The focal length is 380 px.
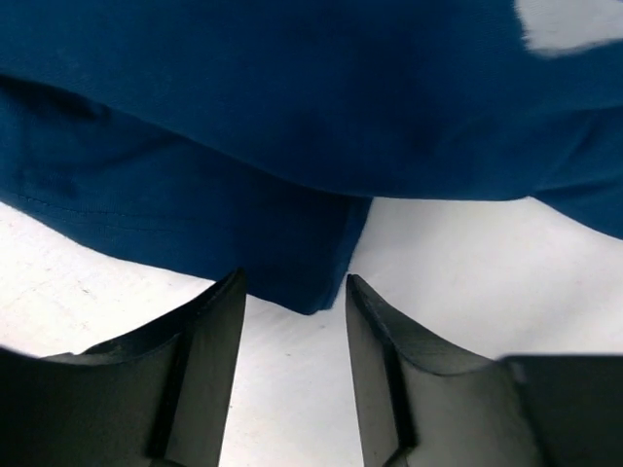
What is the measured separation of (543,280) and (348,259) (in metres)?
0.101

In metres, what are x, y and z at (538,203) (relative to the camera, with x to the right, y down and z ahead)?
(0.102, -0.014, 0.169)

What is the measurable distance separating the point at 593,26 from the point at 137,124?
16.6cm

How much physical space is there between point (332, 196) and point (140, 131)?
72 millimetres

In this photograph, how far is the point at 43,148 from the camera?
4.75 inches

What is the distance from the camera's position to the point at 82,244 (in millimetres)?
146

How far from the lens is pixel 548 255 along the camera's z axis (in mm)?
180

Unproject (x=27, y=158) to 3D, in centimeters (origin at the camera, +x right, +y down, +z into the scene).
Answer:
(-9.0, -2.5, 12.0)

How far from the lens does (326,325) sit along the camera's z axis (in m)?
0.181

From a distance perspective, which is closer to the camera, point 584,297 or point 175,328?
point 175,328

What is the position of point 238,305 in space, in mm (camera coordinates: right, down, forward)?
(-25, 25, 134)

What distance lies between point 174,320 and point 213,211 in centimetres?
5.8

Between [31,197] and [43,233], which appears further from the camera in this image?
[43,233]

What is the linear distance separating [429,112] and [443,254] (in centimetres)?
7.4

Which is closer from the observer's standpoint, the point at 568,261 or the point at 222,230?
the point at 222,230

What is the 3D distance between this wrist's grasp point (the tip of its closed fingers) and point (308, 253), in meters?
0.014

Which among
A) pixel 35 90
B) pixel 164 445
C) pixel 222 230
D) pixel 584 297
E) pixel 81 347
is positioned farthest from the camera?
pixel 584 297

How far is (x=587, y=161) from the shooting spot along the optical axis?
14.5 cm

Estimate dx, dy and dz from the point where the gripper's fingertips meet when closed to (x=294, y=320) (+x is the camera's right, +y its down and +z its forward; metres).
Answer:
(-0.001, 0.022, 0.028)

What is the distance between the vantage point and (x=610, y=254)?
18.4 cm

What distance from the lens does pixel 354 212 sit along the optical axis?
15.4 cm

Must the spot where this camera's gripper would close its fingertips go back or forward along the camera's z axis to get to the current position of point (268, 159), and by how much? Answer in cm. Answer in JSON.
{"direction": "back", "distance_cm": 3.2}

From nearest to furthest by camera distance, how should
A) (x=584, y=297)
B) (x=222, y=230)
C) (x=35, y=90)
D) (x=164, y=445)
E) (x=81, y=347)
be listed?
(x=164, y=445) < (x=35, y=90) < (x=222, y=230) < (x=81, y=347) < (x=584, y=297)

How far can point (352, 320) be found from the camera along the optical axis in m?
0.126

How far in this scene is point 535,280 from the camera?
185 mm

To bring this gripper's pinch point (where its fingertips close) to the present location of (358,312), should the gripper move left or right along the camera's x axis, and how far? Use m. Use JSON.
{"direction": "right", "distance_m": 0.020}

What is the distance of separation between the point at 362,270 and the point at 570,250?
0.102 meters
